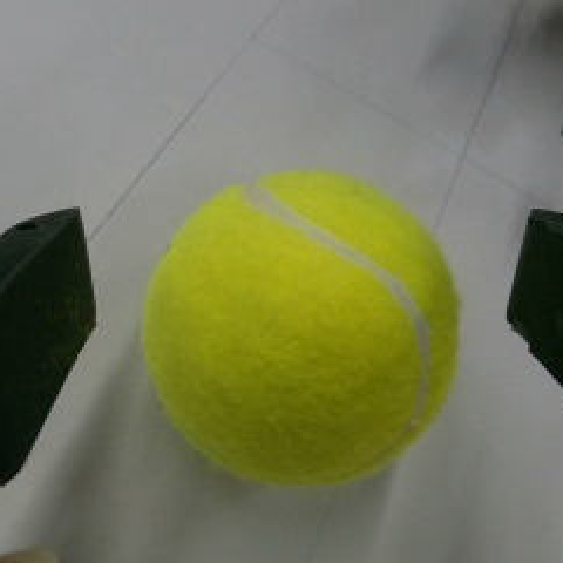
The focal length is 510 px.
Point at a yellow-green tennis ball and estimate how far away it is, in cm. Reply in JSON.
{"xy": [301, 303], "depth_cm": 8.2}
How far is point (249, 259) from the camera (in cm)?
8.5
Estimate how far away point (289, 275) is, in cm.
8.3
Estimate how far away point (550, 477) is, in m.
0.150
